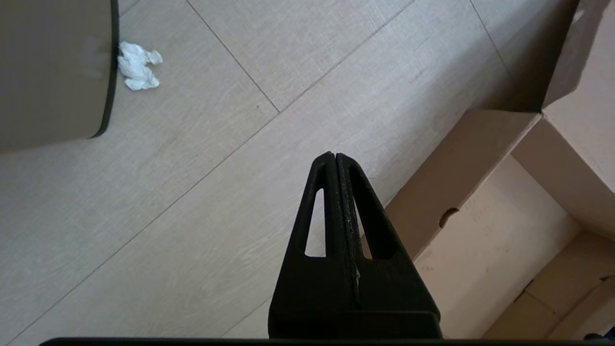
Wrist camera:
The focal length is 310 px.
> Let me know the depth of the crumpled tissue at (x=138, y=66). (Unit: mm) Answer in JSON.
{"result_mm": 396}
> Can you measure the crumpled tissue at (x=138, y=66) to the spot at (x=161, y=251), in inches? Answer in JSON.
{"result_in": 10.6}
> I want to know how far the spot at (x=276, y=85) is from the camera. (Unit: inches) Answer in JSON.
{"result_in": 17.2}
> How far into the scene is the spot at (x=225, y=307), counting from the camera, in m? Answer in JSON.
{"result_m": 0.517}
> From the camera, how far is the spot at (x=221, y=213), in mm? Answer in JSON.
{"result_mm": 476}
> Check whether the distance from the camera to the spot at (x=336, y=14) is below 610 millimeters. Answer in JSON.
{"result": true}
